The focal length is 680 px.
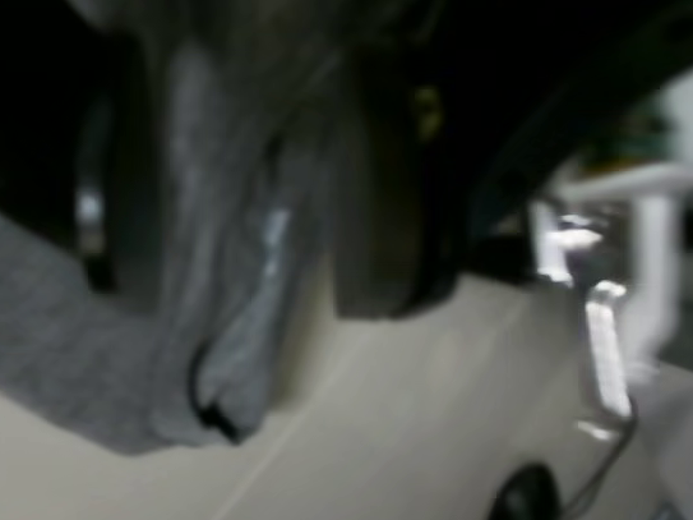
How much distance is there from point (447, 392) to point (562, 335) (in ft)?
0.42

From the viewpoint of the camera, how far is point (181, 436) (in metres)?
0.30

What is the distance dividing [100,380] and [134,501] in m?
0.08

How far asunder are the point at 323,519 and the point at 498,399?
0.16 metres

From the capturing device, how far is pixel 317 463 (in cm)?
38.9

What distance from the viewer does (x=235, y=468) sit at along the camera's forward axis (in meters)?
0.34

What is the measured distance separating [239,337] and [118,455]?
72 millimetres

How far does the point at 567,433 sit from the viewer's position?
629mm

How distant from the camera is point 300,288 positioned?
0.31m

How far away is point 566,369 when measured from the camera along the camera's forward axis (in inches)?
22.56

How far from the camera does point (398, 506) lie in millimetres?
475

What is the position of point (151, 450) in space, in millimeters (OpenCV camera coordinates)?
(-84, 83, 294)

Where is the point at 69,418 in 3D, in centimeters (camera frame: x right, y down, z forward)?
(-10.5, 6.1, 25.4)

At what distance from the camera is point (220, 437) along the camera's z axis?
31.3 centimetres

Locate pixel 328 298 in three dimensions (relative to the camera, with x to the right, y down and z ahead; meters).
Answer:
(-0.008, 0.019, 0.335)

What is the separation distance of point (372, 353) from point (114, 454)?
153mm

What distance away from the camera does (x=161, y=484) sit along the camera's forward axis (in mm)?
309
